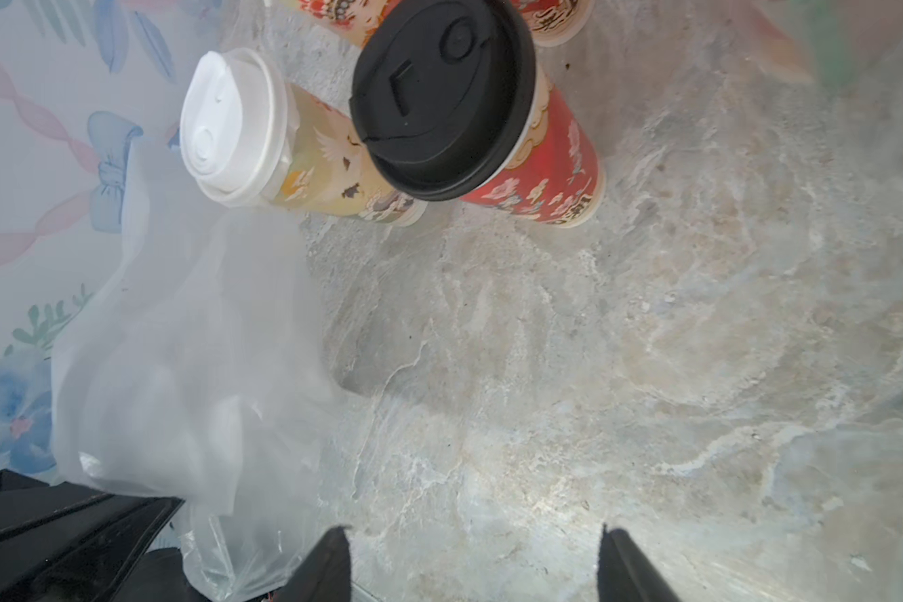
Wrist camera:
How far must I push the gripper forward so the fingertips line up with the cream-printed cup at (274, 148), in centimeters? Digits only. 21.2
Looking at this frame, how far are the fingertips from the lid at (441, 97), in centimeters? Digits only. 15.7
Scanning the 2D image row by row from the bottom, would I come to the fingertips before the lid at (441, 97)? yes
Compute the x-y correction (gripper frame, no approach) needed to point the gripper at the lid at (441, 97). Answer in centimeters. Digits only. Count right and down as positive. -1.9, -7.2
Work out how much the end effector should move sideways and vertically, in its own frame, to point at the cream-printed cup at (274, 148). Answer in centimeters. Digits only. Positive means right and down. -12.5, -4.0
